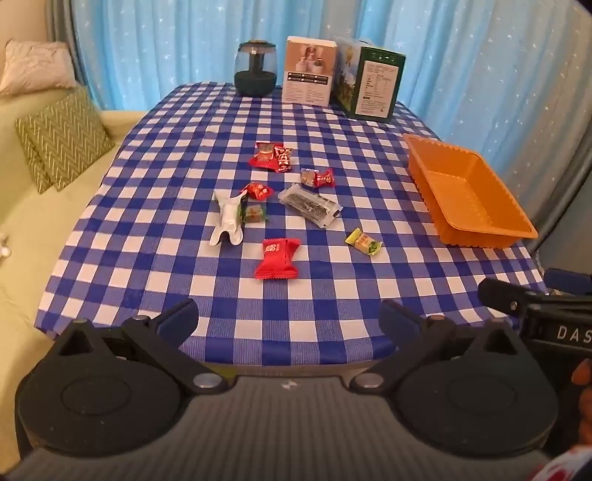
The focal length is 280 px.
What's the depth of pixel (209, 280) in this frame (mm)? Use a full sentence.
The estimated depth of pixel (209, 280) from the camera is 309 mm.
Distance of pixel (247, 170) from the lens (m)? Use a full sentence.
Seen from the camera, pixel (247, 170) lies at a depth of 0.464 m.
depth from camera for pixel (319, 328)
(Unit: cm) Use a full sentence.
The z-distance from the camera to pixel (319, 328) is 27.9 cm.
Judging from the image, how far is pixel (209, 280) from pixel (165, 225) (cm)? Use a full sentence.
distance from pixel (209, 280) to pixel (165, 225) is roughly 11.3 cm
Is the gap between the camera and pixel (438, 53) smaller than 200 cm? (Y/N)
Y
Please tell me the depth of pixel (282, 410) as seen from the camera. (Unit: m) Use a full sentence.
Pixel (282, 410) appears at a camera distance of 0.051 m.
